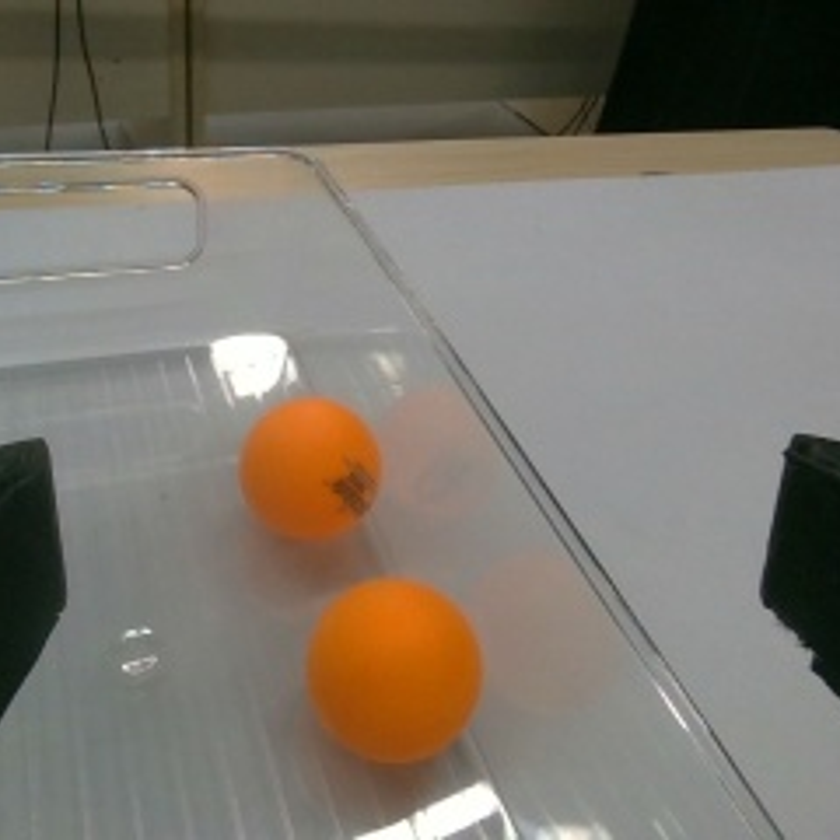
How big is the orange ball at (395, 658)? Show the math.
True size ≈ 3.9 cm
Endpoints: (395, 579), (395, 761)
Size in pixels = 761 - 579 = 182 px
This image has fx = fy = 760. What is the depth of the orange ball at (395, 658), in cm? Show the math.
Depth = focal length * true size / size in pixels = 760 * 3.9 / 182 = 16.3 cm
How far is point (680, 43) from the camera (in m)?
1.291
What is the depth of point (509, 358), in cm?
31.2
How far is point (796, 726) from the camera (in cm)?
20.8
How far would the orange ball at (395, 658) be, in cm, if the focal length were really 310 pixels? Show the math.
Depth = focal length * true size / size in pixels = 310 * 3.9 / 182 = 6.6 cm
